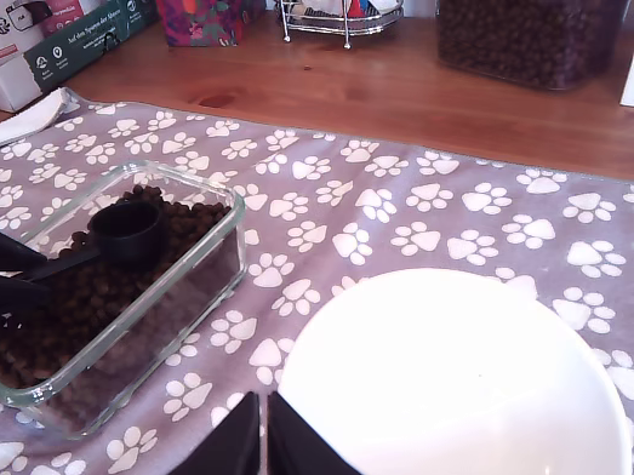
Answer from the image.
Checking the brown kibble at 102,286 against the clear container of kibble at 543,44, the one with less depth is the brown kibble.
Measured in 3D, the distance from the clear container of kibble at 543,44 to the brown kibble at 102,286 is 0.411 m.
